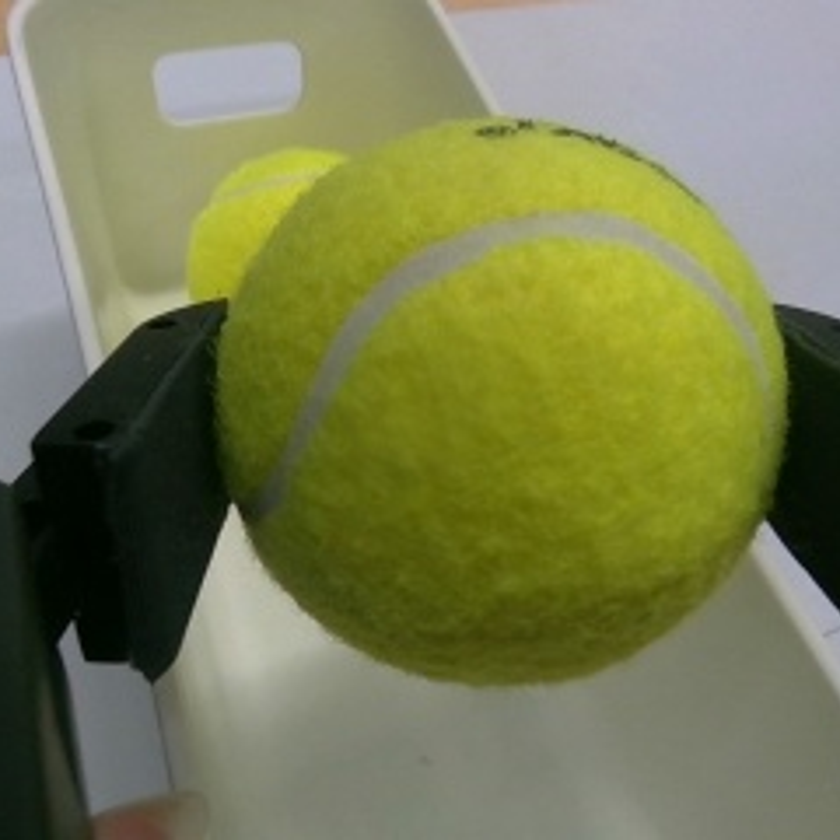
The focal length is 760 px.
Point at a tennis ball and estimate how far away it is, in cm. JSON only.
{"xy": [505, 365], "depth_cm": 5.9}
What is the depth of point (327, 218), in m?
0.068
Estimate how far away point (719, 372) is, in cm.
6.5
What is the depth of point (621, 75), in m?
0.344
